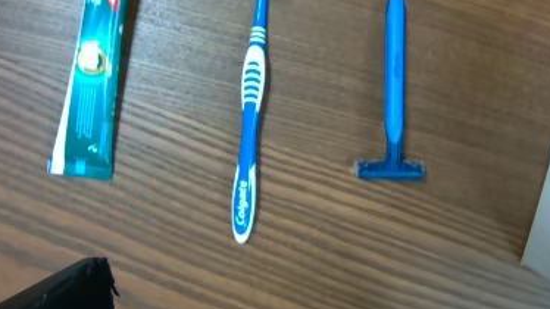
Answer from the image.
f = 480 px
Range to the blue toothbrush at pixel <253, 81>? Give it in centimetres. 28.3
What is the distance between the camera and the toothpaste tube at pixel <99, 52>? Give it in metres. 0.281
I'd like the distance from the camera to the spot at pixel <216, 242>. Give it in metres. 0.302
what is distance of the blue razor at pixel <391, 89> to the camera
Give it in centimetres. 27.9
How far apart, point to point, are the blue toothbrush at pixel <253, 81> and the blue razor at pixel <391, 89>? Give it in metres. 0.082
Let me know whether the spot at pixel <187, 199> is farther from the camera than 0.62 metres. no
